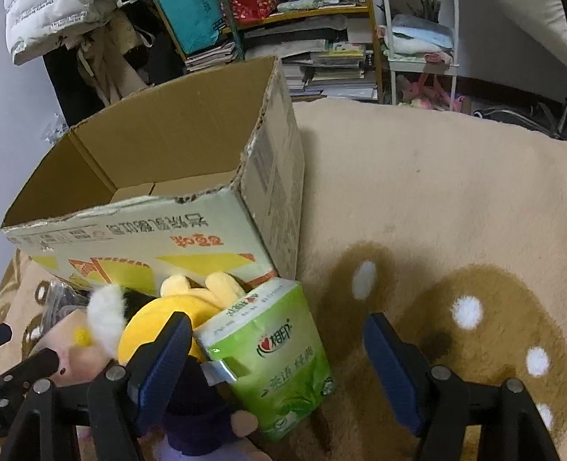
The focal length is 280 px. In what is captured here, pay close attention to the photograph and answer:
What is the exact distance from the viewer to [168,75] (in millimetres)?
964

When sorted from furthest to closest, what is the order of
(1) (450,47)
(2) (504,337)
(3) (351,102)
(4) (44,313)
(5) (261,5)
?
(5) (261,5), (1) (450,47), (3) (351,102), (4) (44,313), (2) (504,337)

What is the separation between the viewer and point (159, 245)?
5.33 inches

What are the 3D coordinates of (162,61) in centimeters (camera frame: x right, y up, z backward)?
(-48.5, 69.5, -91.4)

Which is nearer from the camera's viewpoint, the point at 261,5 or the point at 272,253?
the point at 272,253

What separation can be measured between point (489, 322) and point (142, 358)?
0.191m

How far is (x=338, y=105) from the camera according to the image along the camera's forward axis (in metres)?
0.315

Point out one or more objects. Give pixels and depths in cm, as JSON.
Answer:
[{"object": "white cart", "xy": [420, 22], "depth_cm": 58.1}, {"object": "green tissue pack", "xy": [274, 359], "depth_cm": 11.2}, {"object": "purple plush", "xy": [211, 451], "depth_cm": 9.6}]

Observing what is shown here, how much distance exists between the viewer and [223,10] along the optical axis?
70.0cm

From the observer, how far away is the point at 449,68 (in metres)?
0.547

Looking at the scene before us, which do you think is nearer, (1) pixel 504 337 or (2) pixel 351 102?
(1) pixel 504 337

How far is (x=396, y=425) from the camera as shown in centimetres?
12.4

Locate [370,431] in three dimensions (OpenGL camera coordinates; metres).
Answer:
(0.051, -0.115, -0.126)

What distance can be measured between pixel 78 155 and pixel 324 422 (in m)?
0.344

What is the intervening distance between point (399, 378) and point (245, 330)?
0.063 metres

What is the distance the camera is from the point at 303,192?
0.787 feet

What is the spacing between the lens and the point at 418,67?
0.588 m

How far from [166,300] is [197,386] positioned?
2.07 inches
